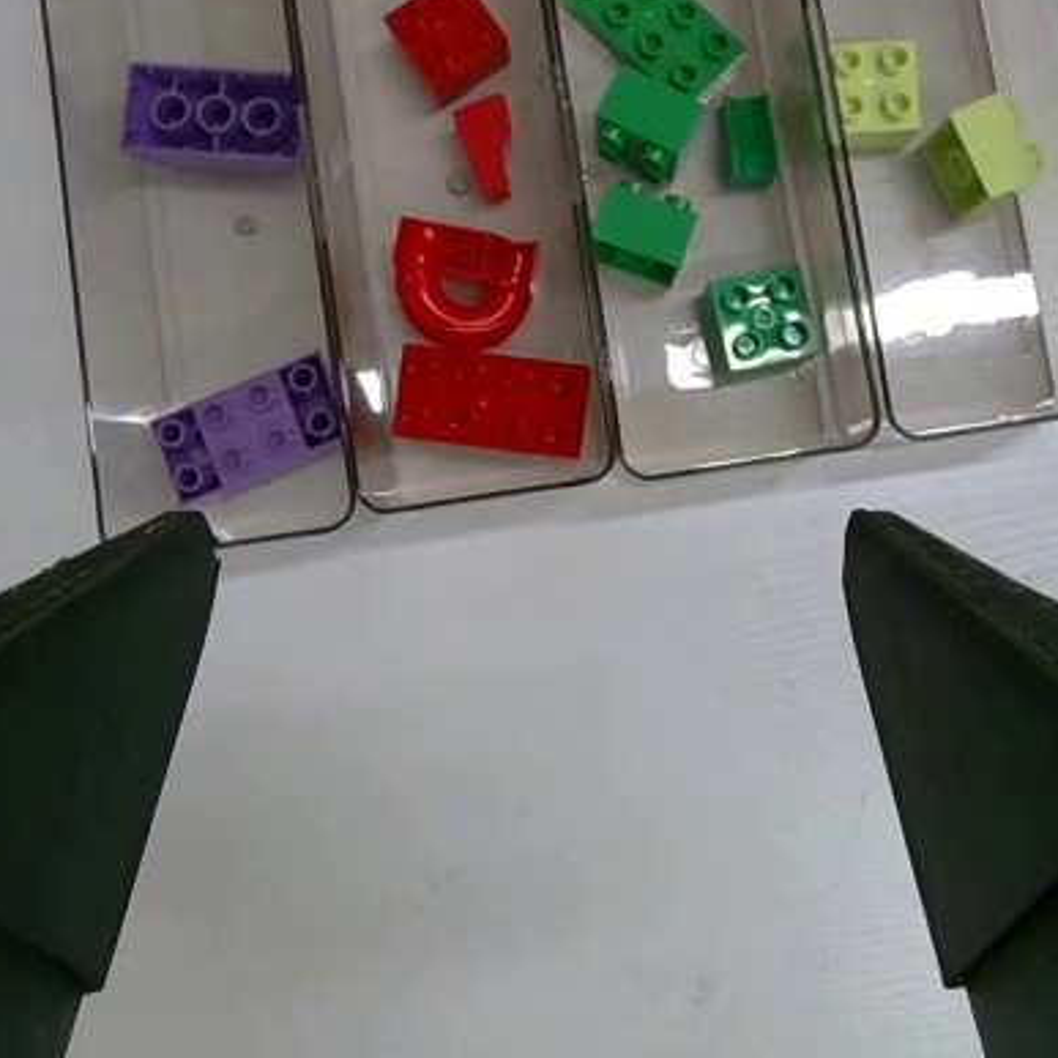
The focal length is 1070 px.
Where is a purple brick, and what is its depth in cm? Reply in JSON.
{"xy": [231, 121], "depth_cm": 36.3}
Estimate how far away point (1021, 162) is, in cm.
34.7
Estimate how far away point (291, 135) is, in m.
0.368
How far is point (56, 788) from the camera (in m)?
0.106
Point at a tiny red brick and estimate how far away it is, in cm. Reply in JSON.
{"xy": [449, 34], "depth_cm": 36.6}
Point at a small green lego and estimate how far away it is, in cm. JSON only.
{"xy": [982, 157], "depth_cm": 34.7}
